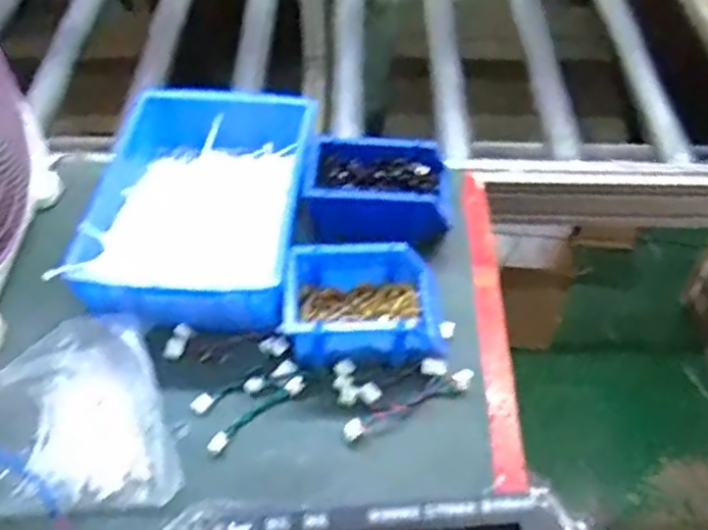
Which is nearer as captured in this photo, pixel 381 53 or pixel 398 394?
pixel 398 394

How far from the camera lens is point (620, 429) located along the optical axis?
1.556 meters

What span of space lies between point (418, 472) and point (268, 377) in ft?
0.538

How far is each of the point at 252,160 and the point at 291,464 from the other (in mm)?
371

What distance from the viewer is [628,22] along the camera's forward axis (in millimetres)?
1184

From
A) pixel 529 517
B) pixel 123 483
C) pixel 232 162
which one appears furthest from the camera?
pixel 232 162

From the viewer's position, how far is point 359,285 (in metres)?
0.759

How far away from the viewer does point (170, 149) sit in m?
0.926

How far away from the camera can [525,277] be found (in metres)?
1.500

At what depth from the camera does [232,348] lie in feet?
2.402

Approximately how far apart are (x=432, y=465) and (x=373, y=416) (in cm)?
6.8

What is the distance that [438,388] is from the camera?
702 millimetres

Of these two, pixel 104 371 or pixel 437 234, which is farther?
pixel 437 234

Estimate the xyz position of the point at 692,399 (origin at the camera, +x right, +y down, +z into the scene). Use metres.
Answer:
(0.735, 0.291, 1.628)

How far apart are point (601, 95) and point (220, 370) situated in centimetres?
168.2

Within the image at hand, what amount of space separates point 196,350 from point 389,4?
5.110 ft

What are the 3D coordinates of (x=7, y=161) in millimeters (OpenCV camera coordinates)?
(-355, -106, 768)

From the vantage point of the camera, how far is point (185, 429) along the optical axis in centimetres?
66.9

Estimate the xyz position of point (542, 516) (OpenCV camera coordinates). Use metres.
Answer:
(0.146, 0.196, 0.583)

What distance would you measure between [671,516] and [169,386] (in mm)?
1137

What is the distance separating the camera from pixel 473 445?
682mm

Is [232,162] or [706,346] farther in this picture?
[706,346]

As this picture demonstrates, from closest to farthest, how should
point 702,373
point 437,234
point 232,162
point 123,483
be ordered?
point 123,483
point 437,234
point 232,162
point 702,373
